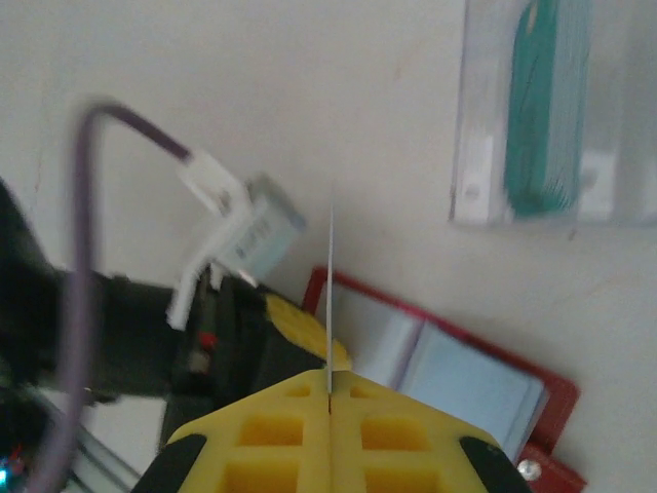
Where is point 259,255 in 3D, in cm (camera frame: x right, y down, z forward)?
(-3.0, 0.4, 17.8)

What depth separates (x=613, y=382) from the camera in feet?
0.64

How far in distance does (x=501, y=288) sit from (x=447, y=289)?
29 millimetres

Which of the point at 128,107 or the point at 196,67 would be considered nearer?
the point at 196,67

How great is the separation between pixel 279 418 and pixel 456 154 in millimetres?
197

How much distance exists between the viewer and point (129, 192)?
0.35 m

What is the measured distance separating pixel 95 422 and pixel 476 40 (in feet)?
1.40

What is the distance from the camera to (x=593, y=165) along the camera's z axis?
200 mm

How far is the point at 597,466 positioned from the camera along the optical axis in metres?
0.20

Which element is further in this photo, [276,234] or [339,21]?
[339,21]

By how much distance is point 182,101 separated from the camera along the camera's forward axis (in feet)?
1.05

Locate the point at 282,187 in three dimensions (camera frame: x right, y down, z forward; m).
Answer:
(-0.030, -0.041, 0.279)

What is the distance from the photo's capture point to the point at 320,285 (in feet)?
0.86

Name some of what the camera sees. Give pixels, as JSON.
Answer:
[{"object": "thin credit card", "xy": [330, 318]}]

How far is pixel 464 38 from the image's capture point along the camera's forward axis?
0.750 ft

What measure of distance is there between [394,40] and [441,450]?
0.24 m

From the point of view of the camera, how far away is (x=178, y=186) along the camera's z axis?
12.63 inches

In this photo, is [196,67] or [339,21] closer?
[339,21]
